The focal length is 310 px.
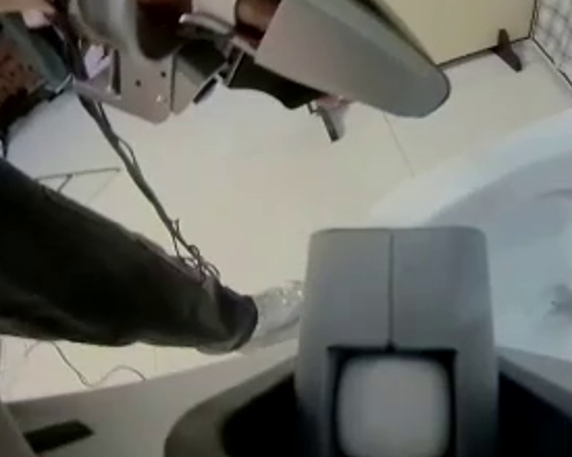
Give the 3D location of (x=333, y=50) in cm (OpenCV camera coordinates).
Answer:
(1.3, -6.1, 9.7)

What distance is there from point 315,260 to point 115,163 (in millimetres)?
1488

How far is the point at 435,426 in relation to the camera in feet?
0.207

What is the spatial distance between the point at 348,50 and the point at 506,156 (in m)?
0.262

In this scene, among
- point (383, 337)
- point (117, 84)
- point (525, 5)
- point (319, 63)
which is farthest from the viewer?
point (525, 5)

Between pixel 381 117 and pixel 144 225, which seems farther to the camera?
pixel 144 225

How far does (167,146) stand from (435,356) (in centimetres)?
128.5

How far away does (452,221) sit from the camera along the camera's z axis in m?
0.280

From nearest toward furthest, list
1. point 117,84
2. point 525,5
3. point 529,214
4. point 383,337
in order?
1. point 383,337
2. point 117,84
3. point 529,214
4. point 525,5

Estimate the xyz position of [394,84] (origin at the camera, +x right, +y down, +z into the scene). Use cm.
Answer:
(3.8, -5.4, 10.4)

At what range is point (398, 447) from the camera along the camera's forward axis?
0.212 feet

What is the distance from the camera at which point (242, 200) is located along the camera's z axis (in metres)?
0.949

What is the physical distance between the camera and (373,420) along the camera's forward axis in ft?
0.225

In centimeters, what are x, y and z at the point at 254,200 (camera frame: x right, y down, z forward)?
(-9.0, -7.9, 93.1)

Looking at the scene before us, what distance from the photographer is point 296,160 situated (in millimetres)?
933

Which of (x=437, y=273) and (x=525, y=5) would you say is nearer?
(x=437, y=273)

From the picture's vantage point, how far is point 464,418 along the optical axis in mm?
60

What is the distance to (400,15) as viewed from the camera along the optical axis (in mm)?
758

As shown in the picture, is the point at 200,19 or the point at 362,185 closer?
the point at 200,19

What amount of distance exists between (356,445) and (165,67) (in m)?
0.152

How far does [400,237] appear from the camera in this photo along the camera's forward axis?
0.081 m

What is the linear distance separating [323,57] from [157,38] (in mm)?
72

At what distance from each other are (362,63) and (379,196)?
717 millimetres
